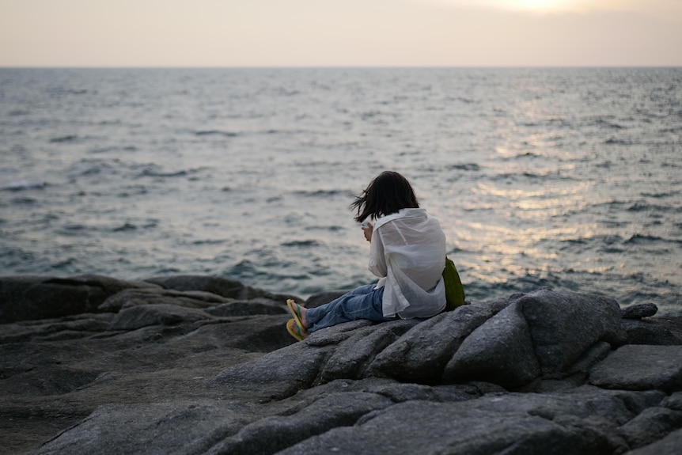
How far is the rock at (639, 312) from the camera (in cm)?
616.8
